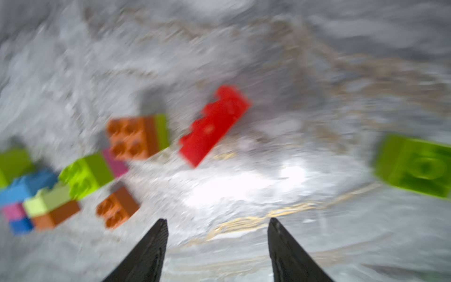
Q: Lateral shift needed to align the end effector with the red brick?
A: The off-center distance of the red brick from the gripper centerline is 0.4 cm left.
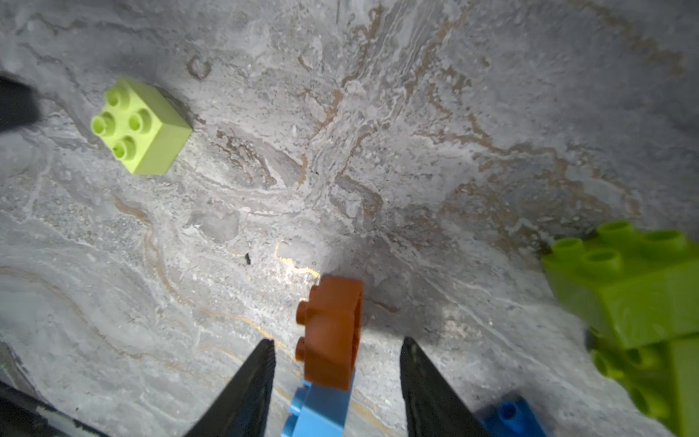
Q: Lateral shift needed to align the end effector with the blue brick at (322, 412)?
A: The off-center distance of the blue brick at (322, 412) from the gripper centerline is 0.8 cm left.
